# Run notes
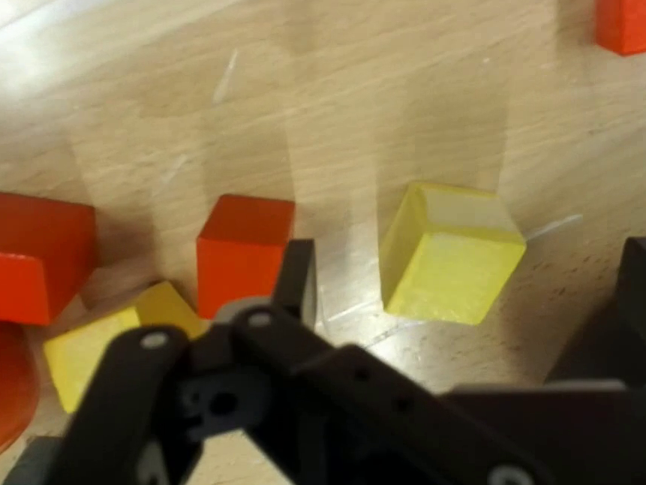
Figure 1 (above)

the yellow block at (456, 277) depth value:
171 millimeters
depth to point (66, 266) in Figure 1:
198 millimeters
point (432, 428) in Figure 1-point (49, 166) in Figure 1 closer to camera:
Point (432, 428) in Figure 1
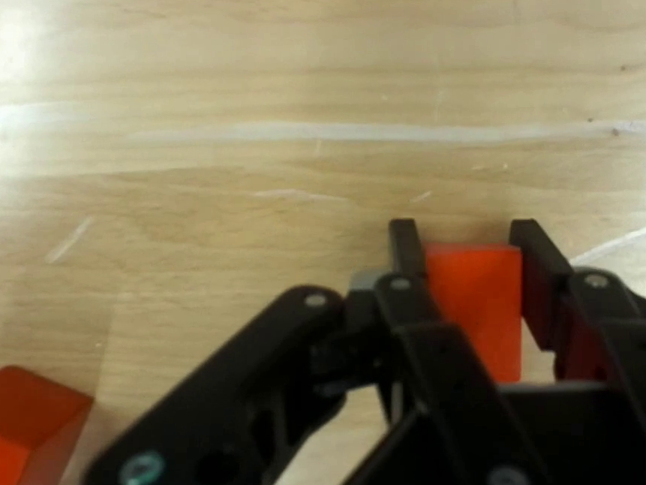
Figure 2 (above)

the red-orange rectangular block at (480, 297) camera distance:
143 millimeters
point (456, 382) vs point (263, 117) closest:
Point (456, 382)
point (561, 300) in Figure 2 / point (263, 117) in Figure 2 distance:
98 millimeters
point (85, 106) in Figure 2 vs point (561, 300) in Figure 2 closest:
Point (561, 300) in Figure 2
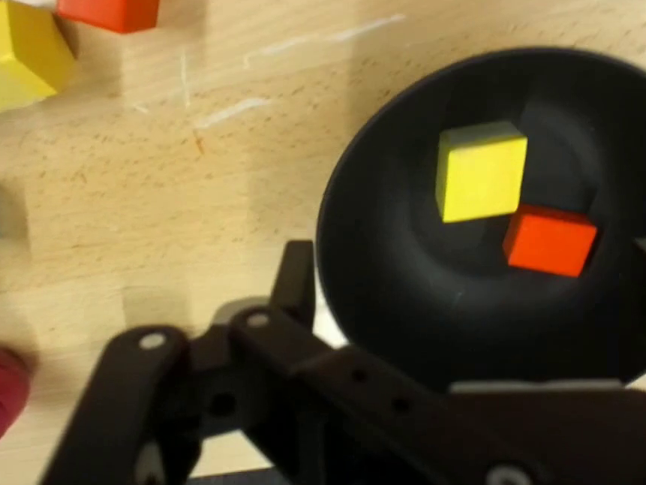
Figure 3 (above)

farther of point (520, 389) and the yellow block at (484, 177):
The yellow block at (484, 177)
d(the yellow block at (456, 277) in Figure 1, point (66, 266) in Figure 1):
132 millimeters
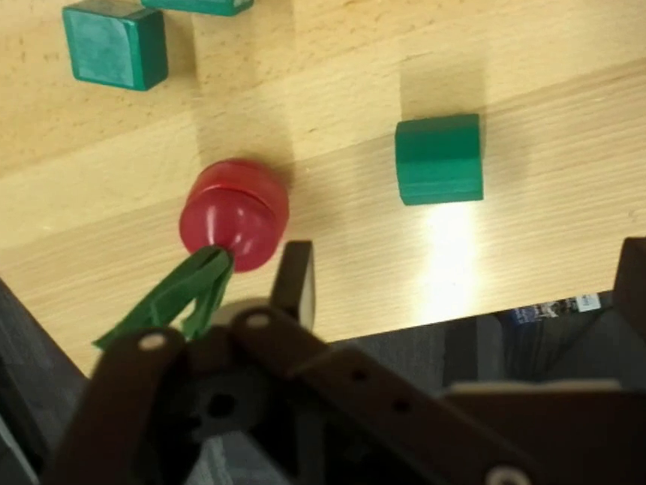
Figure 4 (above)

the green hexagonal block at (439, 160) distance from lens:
232 millimeters
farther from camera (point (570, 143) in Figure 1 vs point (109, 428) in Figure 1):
Point (570, 143) in Figure 1
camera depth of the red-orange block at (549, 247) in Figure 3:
261 millimeters
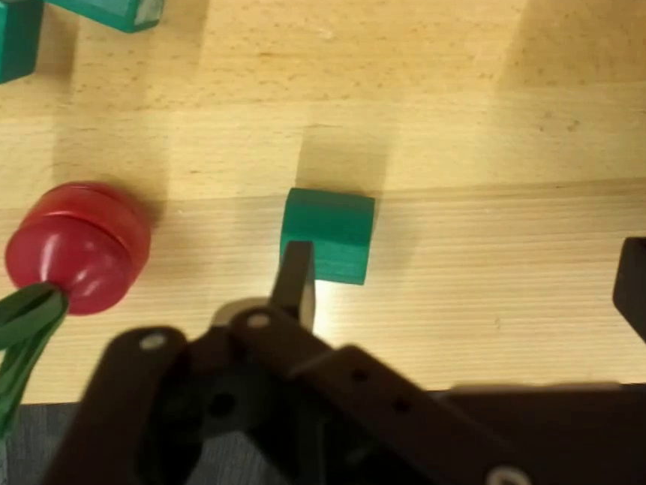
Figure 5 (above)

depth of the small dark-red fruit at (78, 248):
225 millimeters
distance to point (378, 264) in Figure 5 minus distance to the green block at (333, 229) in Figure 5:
45 millimeters
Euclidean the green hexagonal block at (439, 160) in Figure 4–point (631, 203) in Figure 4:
108 millimeters
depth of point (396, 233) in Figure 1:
196 millimeters
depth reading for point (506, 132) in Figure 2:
161 millimeters
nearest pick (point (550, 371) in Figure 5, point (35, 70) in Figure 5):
Point (35, 70) in Figure 5
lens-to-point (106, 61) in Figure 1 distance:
187 millimeters
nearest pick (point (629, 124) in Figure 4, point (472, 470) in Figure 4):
Point (472, 470) in Figure 4
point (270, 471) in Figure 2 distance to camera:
92 millimeters
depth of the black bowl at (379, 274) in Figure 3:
278 millimeters
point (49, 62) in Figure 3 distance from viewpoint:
256 millimeters
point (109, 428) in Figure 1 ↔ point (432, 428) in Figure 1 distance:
49 millimeters
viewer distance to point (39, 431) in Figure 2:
154 millimeters
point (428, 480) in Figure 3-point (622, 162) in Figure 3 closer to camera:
Point (428, 480) in Figure 3
